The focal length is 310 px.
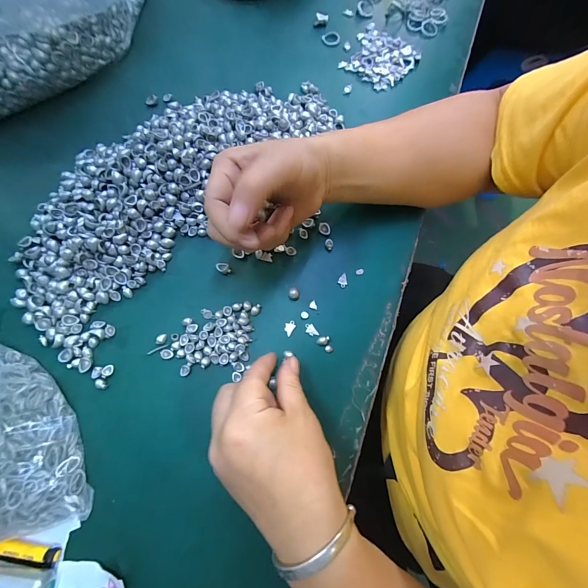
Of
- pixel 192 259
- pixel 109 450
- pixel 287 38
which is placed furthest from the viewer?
pixel 287 38

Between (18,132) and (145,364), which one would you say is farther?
(18,132)

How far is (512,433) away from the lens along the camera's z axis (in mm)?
166

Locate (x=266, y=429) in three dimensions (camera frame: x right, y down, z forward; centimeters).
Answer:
(-1.6, 7.8, 17.6)

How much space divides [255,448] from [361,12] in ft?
1.646

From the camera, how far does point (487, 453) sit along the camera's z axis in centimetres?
16.4

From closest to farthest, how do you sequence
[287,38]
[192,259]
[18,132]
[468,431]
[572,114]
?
[468,431]
[572,114]
[192,259]
[18,132]
[287,38]

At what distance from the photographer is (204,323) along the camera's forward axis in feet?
0.876

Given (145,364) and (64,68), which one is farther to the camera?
(64,68)

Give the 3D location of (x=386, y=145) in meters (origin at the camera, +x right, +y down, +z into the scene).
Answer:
(0.074, -0.119, 0.246)

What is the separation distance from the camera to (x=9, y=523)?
0.694ft

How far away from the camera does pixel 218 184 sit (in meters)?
0.206

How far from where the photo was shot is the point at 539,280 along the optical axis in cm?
19.4

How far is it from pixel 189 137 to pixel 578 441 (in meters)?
0.364

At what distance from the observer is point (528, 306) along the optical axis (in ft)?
0.629

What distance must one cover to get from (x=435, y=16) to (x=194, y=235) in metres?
0.406

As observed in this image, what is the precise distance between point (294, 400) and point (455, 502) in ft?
0.348

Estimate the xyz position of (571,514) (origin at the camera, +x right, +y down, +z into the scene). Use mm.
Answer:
(108, 86, 119)

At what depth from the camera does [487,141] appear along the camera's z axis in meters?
0.255

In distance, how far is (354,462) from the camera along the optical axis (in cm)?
23.9

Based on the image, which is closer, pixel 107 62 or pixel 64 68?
pixel 64 68

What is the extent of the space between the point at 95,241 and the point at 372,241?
25.5 cm

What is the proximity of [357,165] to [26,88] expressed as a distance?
0.338 metres
